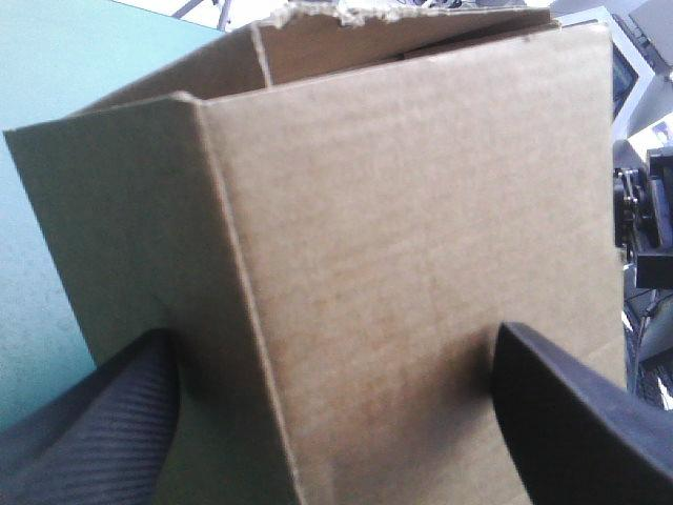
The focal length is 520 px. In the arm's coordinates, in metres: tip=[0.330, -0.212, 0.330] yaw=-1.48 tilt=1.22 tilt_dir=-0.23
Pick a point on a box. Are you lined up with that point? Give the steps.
Box: pixel (338, 230)
Going straight down, the gripper lands at: (339, 363)
Gap right in the picture ≈ -0.023 m
Gap up in the picture ≈ 0.007 m
Picture right, in the arm's axes = (cos(yaw), sin(yaw)) = (cos(-1.48), sin(-1.48)) = (0.091, -0.996)
Picture up, in the arm's axes = (-sin(yaw), cos(yaw)) = (0.996, 0.091)
Move = gap right × picture right + gap up × picture up = -0.023 × (0.091, -0.996) + 0.007 × (0.996, 0.091) = (0.005, 0.024) m
Goal = tip + move = (0.330, -0.212) + (0.005, 0.024) = (0.335, -0.188) m
Distance to move = √(0.005² + 0.024²) = 0.025 m
Lined up (within 0.02 m)? 0.025 ≥ 0.02, so no
